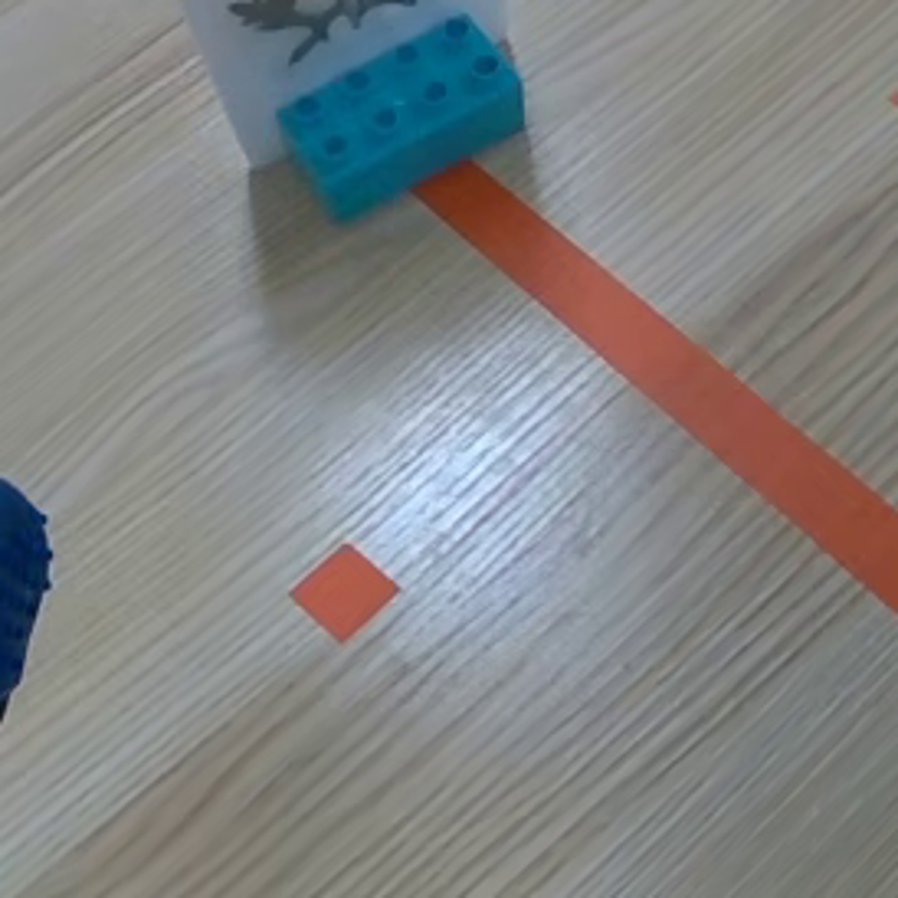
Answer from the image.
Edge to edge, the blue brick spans 4 cm.
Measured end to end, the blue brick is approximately 6 cm.
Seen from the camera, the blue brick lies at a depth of 36 cm.
